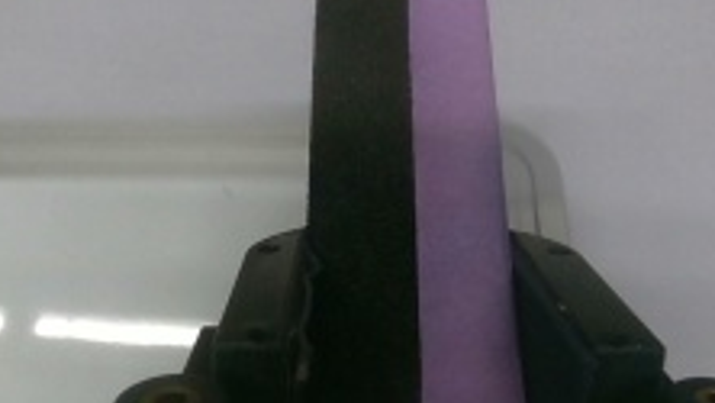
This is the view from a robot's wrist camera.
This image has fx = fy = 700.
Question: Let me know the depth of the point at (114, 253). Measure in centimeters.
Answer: Approx. 16.5 cm

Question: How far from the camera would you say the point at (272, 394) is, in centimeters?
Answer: Approx. 7.2 cm

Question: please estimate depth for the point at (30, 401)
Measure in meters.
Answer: Approx. 0.147 m

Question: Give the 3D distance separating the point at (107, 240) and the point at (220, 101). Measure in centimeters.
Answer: Approx. 5.4 cm

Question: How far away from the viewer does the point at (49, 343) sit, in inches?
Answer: Approx. 6.1 in

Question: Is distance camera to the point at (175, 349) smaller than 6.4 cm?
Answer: No

